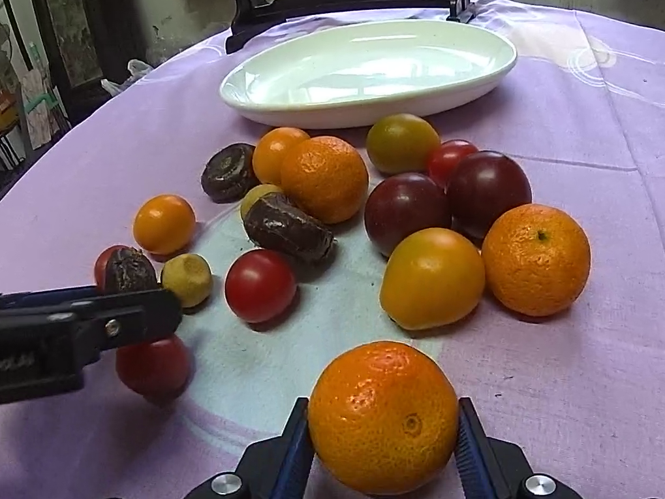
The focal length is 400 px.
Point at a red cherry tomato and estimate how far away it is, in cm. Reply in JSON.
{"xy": [261, 282], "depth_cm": 15.5}
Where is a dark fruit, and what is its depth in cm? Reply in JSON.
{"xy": [406, 205], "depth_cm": 16.3}
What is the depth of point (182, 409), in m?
0.146
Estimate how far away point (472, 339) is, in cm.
15.3
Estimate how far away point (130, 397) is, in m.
0.152
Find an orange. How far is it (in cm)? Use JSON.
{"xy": [384, 409], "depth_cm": 9.8}
